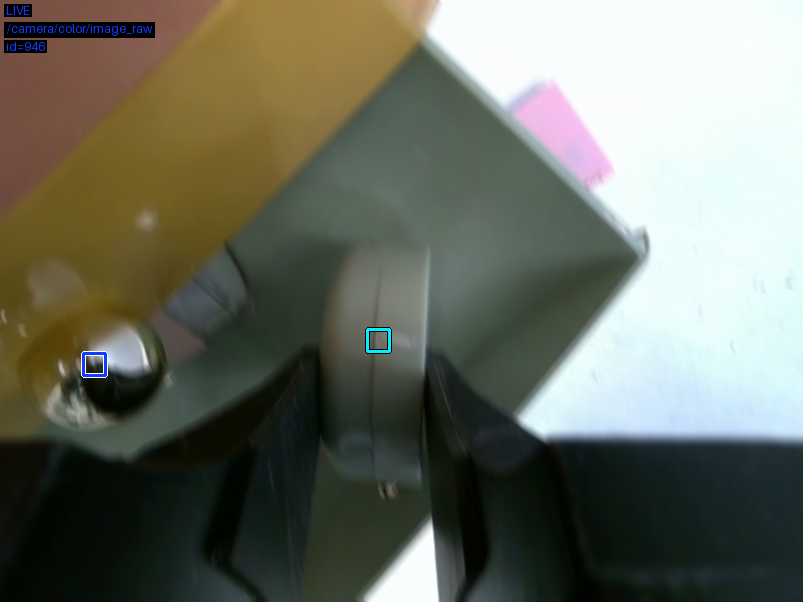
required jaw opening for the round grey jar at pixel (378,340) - 27 mm.
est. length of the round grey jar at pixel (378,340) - 70 mm.
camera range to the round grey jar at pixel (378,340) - 128 mm.
